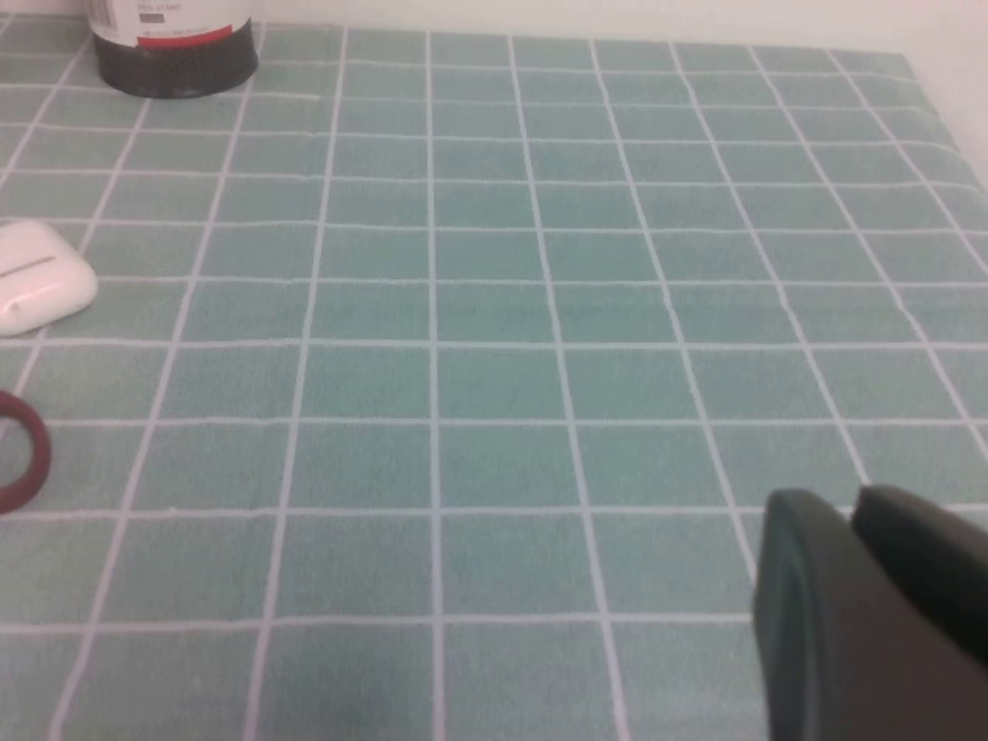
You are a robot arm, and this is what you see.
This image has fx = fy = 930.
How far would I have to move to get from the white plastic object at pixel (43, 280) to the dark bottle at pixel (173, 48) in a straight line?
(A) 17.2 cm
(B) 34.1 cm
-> (A) 17.2 cm
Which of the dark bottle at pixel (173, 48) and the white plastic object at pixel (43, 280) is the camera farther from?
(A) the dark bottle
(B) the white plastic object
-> (A) the dark bottle
